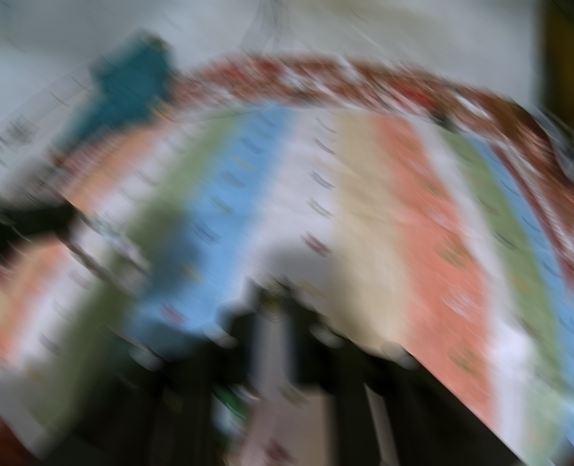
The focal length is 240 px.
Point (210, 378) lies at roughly 5.9 cm from the camera.
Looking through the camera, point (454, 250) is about 27.1 cm away.
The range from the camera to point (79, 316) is 21.5 cm.
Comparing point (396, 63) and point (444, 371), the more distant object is point (396, 63).
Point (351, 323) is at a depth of 22.3 cm.
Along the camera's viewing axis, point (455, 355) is 18.6 cm out.
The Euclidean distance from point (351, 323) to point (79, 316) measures 34.0 cm.
